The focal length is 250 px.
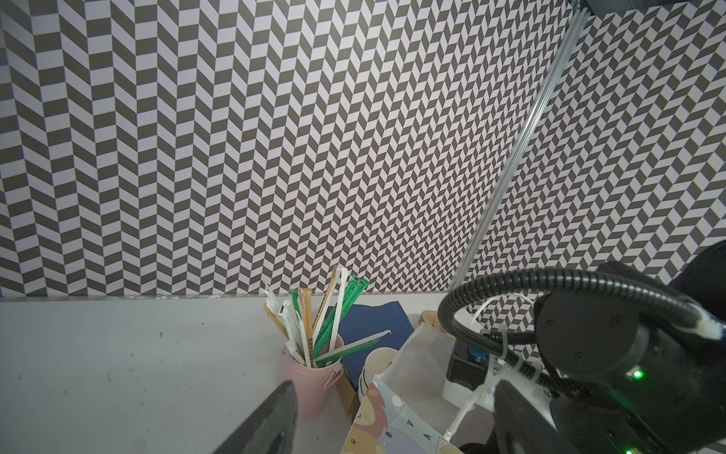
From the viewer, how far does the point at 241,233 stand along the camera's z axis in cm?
58.3

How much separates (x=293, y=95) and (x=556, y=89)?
83.5 cm

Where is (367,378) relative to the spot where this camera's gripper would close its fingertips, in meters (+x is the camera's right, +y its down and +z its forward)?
(-0.026, 0.150, 0.311)

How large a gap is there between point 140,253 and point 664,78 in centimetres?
124.3

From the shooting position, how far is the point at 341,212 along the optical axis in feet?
2.262

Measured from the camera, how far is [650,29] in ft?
2.141

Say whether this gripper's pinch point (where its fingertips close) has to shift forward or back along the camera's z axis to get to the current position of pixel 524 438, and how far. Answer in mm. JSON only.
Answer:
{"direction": "back", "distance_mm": 22}

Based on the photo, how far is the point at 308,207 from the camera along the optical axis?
639 millimetres

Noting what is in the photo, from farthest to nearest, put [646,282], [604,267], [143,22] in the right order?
[143,22] > [604,267] > [646,282]

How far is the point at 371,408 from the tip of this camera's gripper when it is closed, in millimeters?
152

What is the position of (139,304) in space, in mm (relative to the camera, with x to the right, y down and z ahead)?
(-489, 113, 509)

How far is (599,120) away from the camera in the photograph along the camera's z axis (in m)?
0.732

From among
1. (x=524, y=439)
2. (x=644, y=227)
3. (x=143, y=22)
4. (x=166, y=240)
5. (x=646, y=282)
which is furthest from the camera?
(x=644, y=227)

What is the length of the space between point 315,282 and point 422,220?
39.1 cm

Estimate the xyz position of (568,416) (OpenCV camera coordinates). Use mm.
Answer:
(140, 122, 193)

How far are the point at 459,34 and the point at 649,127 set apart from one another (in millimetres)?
523

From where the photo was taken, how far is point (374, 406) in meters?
0.220

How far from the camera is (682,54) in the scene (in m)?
0.602

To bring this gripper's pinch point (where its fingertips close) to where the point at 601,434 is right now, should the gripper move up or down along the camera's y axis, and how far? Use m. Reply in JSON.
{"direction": "down", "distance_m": 0.072}

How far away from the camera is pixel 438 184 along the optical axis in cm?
81.7

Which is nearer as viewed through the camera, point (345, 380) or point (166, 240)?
point (345, 380)

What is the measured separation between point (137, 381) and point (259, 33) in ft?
1.897

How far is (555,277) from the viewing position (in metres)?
0.117

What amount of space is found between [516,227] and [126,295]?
109.1 cm

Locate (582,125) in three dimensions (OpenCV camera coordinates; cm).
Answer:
(59.6, -33.6, 76.5)

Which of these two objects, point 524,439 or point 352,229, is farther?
point 352,229

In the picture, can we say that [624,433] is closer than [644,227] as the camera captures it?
Yes
